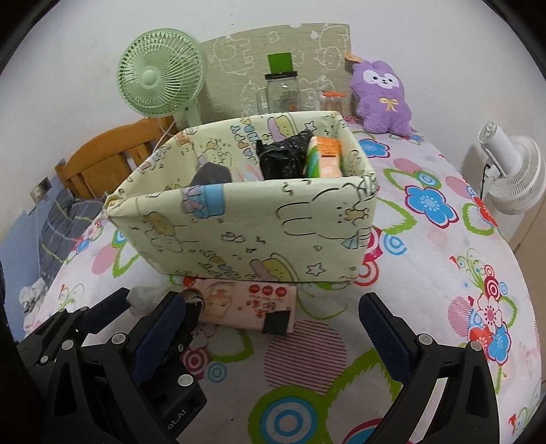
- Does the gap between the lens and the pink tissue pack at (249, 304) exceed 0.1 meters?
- yes
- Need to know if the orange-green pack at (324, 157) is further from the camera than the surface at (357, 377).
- yes
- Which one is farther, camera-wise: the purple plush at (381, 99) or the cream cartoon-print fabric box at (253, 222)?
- the purple plush
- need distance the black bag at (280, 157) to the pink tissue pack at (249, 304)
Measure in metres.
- 0.111 meters
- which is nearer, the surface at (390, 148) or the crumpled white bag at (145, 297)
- the crumpled white bag at (145, 297)
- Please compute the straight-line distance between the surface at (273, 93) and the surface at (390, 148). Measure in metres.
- 0.262 meters
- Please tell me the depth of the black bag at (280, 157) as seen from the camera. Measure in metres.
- 0.146 meters
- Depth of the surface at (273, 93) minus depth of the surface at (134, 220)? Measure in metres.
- 0.247 meters
